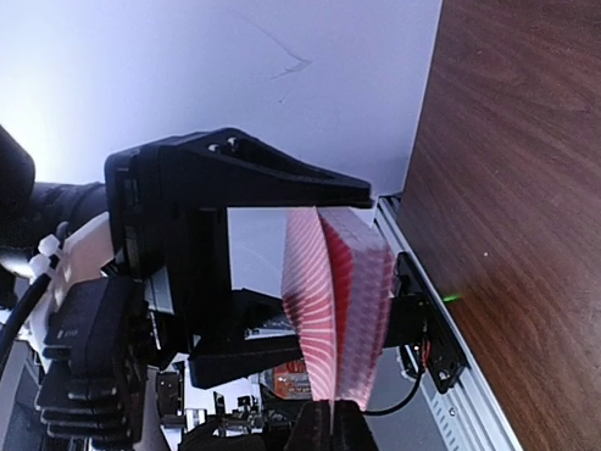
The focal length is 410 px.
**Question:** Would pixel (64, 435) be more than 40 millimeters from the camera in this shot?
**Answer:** Yep

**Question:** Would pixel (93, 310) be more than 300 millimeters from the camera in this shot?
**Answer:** Nope

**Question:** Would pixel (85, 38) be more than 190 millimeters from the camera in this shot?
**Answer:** Yep

